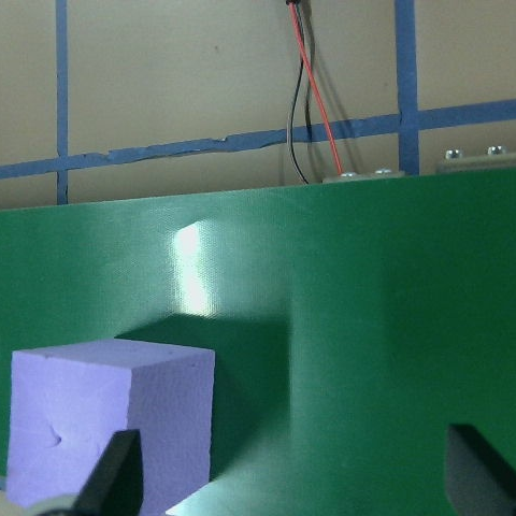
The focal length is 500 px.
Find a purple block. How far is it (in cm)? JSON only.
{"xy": [77, 392], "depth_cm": 18.6}
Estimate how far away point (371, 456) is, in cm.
19.5
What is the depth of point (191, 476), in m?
0.212
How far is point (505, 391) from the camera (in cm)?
17.7
